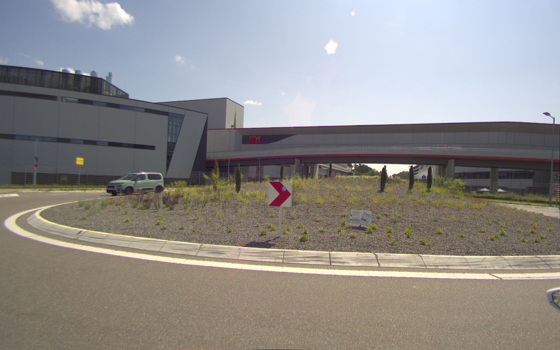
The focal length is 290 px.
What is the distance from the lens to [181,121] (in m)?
53.5

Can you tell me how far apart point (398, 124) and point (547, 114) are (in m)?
29.4

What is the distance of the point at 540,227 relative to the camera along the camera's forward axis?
8221 millimetres

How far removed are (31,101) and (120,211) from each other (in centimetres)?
4793

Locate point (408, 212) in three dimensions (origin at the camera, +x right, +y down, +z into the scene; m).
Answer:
(3.76, 1.01, 8.51)

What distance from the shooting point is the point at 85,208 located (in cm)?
986

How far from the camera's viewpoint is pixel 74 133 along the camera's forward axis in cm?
4468

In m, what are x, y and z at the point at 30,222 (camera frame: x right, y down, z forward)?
(-6.86, 1.18, 7.82)

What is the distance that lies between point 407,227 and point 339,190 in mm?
5564

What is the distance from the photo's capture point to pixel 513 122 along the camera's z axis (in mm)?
50321

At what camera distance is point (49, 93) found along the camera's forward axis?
43.5m

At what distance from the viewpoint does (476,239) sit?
607 cm

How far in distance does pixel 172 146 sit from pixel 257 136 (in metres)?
21.4

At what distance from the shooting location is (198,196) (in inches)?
449

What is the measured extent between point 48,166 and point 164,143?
16.9 metres

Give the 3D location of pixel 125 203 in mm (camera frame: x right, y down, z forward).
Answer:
(-5615, 921, 10304)

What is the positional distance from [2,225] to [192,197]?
5.59 meters

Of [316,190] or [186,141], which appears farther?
[186,141]

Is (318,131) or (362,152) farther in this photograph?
(318,131)

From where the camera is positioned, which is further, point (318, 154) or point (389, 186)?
point (318, 154)

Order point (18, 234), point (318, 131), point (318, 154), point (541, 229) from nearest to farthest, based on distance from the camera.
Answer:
point (18, 234) → point (541, 229) → point (318, 154) → point (318, 131)

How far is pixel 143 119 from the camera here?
49410 mm

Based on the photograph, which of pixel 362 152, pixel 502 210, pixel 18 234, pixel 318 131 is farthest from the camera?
pixel 318 131
